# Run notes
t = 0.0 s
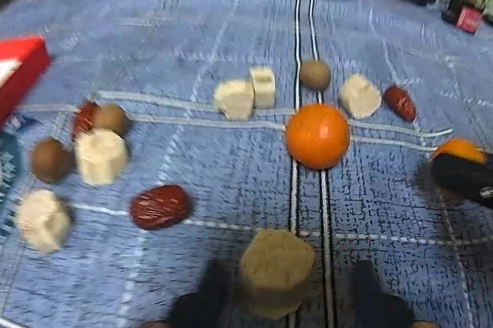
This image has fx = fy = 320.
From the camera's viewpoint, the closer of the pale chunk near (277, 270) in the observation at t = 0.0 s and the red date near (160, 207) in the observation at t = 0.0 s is the pale chunk.
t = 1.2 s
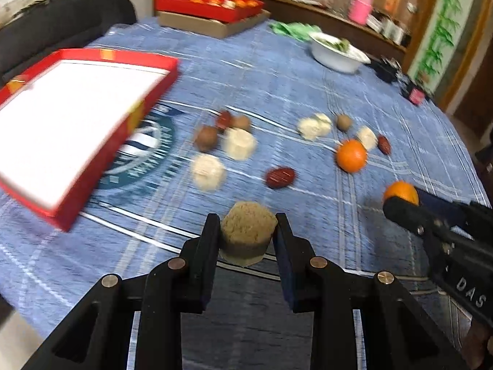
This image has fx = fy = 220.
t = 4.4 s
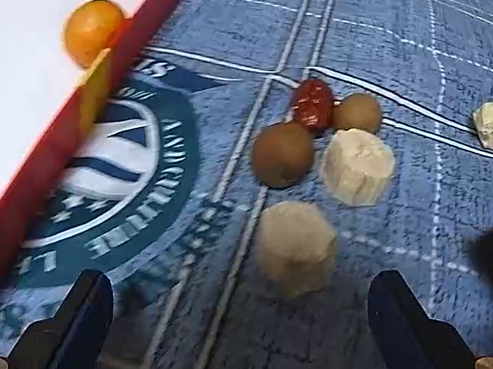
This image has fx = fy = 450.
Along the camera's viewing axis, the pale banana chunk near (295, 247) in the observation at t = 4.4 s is 13.7 centimetres out.
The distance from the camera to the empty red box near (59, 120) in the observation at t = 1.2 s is 19.4 centimetres.
